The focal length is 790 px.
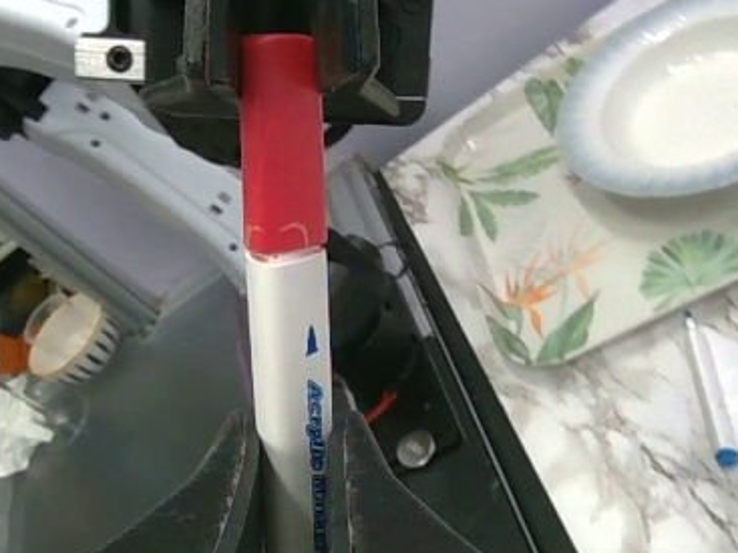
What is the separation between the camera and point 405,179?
0.786 m

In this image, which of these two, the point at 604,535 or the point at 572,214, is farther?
the point at 572,214

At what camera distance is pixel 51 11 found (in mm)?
361

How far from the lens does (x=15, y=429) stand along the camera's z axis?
86.0 centimetres

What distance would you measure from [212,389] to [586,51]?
46.5 centimetres

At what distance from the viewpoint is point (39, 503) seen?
2.631ft

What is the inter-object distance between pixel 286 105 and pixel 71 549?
2.430ft

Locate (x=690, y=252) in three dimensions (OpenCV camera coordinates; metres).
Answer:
(0.220, -0.016, 0.551)

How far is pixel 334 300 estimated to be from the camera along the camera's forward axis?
0.536 metres

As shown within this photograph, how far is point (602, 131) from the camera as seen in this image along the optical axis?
62.2 cm

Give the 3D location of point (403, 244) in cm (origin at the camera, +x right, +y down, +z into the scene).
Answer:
(3.1, -2.9, 73.6)

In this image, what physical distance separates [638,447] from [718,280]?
124mm

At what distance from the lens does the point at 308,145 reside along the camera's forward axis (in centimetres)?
10.5

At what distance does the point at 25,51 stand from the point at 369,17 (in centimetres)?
34.6

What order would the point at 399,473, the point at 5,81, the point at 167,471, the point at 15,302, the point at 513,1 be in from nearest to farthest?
the point at 5,81 → the point at 399,473 → the point at 167,471 → the point at 513,1 → the point at 15,302

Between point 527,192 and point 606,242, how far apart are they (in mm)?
99

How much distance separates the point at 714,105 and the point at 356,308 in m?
0.308

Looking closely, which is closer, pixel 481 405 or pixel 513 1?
pixel 481 405

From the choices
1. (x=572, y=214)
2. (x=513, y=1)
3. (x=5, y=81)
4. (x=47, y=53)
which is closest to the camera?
(x=47, y=53)

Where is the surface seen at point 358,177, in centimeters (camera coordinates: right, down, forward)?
(-1.1, -10.2, 83.1)

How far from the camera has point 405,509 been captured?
93 mm

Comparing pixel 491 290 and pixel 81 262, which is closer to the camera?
pixel 491 290

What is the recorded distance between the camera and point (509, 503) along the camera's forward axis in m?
0.518
